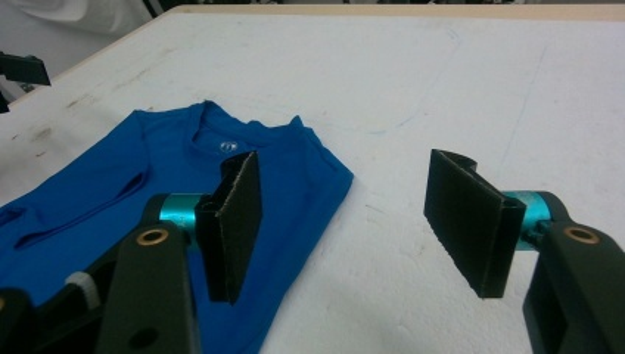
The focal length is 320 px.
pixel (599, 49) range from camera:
25 centimetres
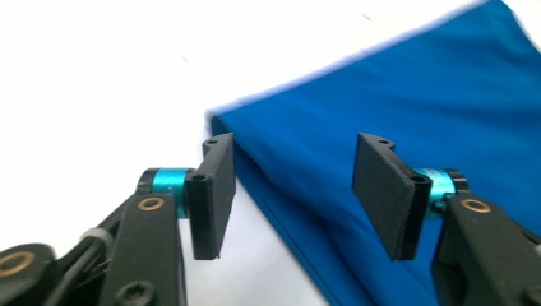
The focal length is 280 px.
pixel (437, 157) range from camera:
19 centimetres
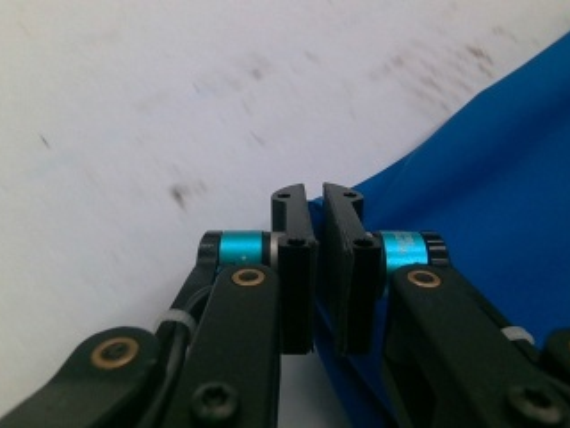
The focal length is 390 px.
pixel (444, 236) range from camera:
14 centimetres
